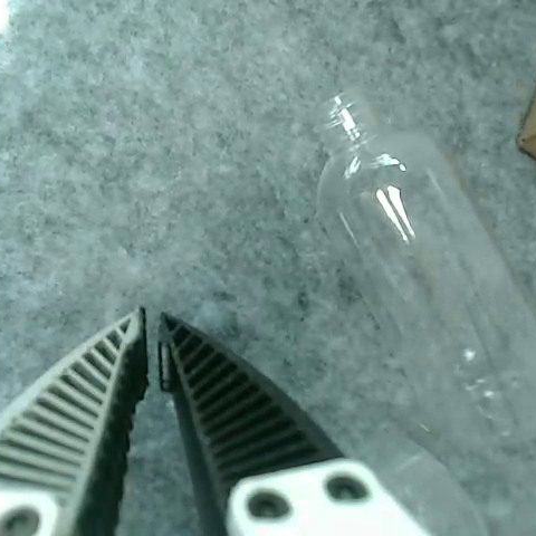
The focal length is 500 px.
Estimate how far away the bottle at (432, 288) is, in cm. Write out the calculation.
True span ~ 12.4 cm
Edge pixels: (329, 103), (516, 439)
Apparent span = sqrt((516 - 329)**2 + (439 - 103)**2) = 385 px
Depth = focal length * true span / apparent span = 500 * 12.4 / 385 = 16.1 cm
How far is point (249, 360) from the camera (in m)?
0.147
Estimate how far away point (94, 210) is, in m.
0.143
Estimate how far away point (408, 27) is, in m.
0.177
